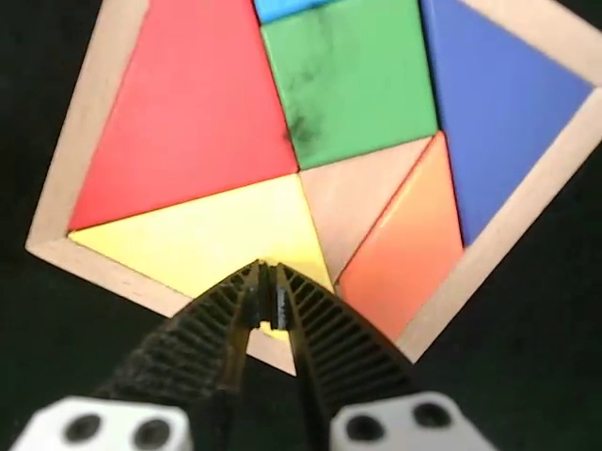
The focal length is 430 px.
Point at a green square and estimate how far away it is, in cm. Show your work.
Location: (354, 79)
Opposite edges: (279, 95), (426, 56)
Apparent size = sqrt((426 - 279)^2 + (95 - 56)^2) = 152 px
True size ≈ 3.8 cm
Depth = focal length * true size / apparent size = 430 * 3.8 / 152 = 10.8 cm
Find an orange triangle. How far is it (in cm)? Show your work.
Location: (414, 243)
Opposite edges: (382, 213), (457, 263)
Apparent size = sqrt((457 - 382)^2 + (263 - 213)^2) = 90 px
True size ≈ 2.8 cm
Depth = focal length * true size / apparent size = 430 * 2.8 / 90 = 13.4 cm
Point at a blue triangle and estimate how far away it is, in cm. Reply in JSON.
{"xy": [499, 102], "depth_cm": 11.0}
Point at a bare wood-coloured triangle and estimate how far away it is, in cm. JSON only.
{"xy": [354, 202], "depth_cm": 12.2}
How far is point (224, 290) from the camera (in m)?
0.12
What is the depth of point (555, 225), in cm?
12.5
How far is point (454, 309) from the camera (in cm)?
13.3
